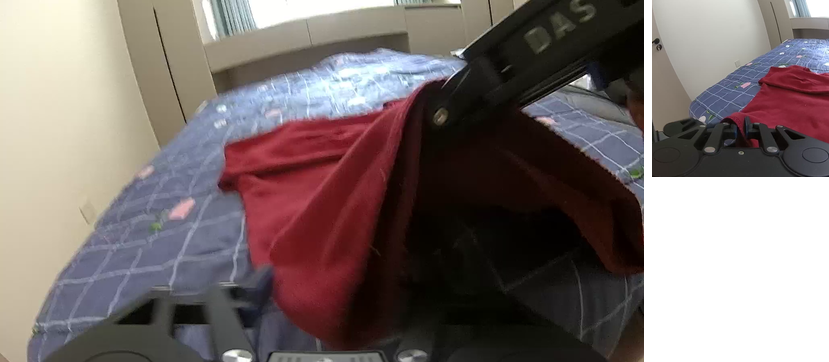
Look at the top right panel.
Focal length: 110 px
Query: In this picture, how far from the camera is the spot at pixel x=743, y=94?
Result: 42.5 cm.
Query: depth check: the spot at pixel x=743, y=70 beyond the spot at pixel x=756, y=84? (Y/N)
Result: Y.
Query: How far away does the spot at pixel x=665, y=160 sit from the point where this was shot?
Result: 3.6 cm.
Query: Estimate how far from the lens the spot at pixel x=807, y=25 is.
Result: 125.4 cm.
